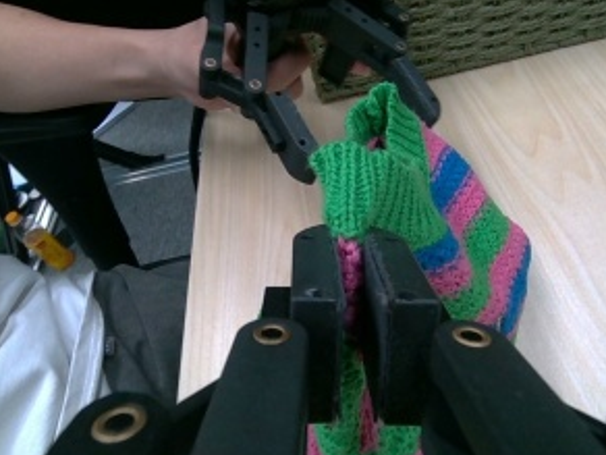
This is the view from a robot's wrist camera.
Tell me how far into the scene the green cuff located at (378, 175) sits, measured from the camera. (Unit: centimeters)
About 12.8 cm.
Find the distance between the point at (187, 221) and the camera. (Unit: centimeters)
About 123.8 cm.
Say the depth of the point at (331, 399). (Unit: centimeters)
About 7.7 cm.
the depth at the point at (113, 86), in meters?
About 0.345 m.
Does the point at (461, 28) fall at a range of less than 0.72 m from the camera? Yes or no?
Yes.
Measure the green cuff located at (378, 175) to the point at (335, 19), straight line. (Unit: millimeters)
About 147 mm.
